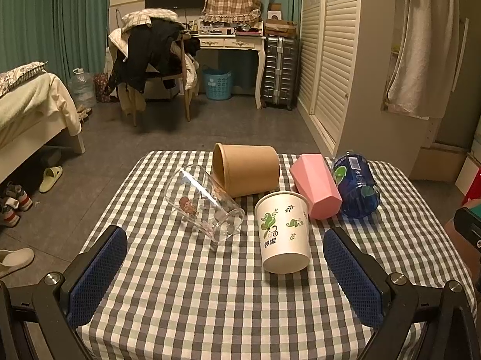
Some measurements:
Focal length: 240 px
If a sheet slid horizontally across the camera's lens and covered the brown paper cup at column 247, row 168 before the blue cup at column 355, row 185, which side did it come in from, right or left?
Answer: left
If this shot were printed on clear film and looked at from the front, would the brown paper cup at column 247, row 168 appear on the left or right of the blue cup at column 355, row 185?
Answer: left
